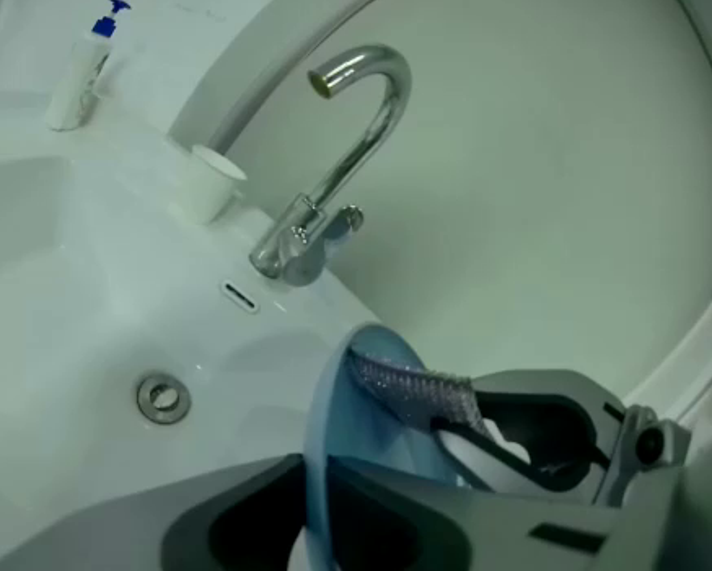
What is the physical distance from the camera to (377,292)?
1.788ft

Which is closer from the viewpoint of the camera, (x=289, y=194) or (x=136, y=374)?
(x=136, y=374)

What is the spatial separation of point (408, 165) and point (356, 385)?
452mm

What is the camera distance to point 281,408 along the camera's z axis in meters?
0.298

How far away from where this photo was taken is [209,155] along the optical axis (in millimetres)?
251

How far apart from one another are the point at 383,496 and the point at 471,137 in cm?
58.0

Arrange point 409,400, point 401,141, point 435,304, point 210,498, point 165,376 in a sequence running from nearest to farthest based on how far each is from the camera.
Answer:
point 210,498 < point 409,400 < point 165,376 < point 401,141 < point 435,304

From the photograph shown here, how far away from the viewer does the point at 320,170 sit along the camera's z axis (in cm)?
46.5

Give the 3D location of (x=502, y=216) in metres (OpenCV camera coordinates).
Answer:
(0.312, -0.154, 0.507)

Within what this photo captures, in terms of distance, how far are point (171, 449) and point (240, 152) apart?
1.696 feet

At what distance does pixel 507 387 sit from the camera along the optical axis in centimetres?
12.8

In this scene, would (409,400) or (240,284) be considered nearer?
(409,400)

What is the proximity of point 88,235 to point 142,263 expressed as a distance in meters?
0.089

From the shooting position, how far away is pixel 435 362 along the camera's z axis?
0.609 meters

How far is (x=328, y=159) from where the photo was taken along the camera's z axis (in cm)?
45.9

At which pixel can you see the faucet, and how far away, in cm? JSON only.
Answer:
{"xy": [342, 167], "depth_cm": 26.9}

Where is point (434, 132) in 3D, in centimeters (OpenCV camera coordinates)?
(15.5, -29.5, 45.5)

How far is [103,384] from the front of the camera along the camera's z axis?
0.162 meters
